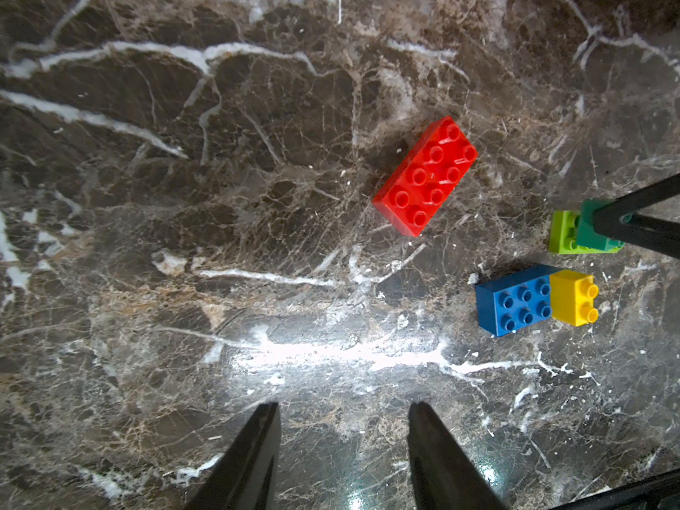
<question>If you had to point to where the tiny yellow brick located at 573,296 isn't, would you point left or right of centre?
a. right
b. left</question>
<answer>b</answer>
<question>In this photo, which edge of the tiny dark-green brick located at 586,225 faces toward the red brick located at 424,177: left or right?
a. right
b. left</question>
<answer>b</answer>
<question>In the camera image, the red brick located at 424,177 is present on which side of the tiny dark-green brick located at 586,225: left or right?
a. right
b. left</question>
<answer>b</answer>
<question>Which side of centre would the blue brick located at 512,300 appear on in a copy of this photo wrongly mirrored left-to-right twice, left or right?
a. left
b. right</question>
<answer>b</answer>
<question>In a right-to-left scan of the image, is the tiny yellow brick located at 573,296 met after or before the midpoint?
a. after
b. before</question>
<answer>b</answer>
